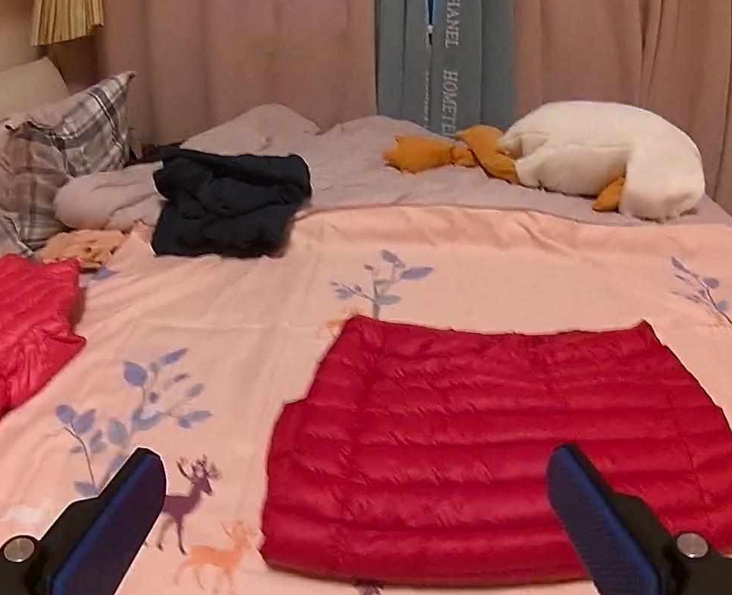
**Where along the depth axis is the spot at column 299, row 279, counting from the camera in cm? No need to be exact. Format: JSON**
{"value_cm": 70}

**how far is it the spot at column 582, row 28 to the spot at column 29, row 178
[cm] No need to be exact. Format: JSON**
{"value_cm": 150}

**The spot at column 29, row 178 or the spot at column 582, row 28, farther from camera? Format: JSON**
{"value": "spot at column 582, row 28"}

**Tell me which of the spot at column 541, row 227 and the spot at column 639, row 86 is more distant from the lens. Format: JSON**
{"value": "spot at column 639, row 86"}

